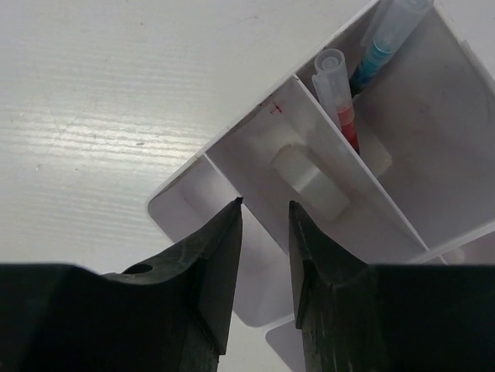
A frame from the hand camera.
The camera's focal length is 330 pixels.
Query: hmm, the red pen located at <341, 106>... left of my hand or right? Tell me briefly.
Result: Going by the photo, right.
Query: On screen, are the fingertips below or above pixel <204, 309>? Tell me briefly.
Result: In the picture, the fingertips are above pixel <204, 309>.
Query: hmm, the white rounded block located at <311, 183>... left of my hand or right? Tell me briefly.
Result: Going by the photo, right.
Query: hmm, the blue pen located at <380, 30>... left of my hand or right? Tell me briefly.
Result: Going by the photo, right.
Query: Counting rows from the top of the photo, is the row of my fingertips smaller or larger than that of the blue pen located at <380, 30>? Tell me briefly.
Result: The row number is larger for the fingertips.
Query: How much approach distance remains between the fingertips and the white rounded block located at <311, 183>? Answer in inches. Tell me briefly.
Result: Approximately 1.7 inches.
